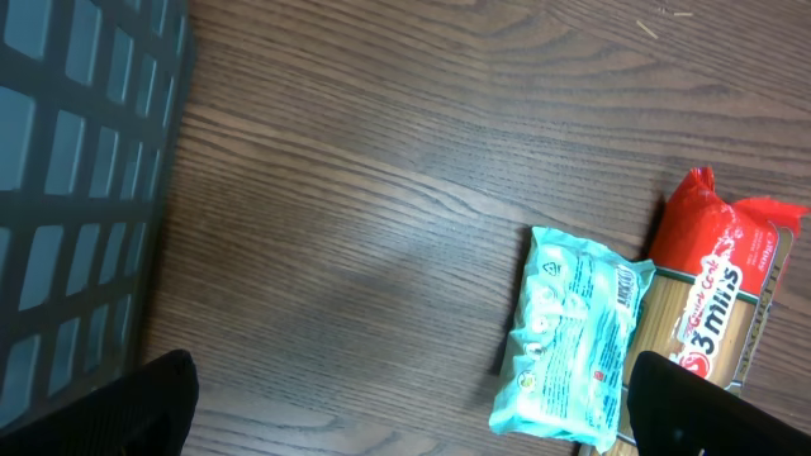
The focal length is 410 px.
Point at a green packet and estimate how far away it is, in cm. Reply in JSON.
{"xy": [584, 286], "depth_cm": 25.0}
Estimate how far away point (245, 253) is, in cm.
25.6
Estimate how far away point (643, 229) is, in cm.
28.0
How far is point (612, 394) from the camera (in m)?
0.247
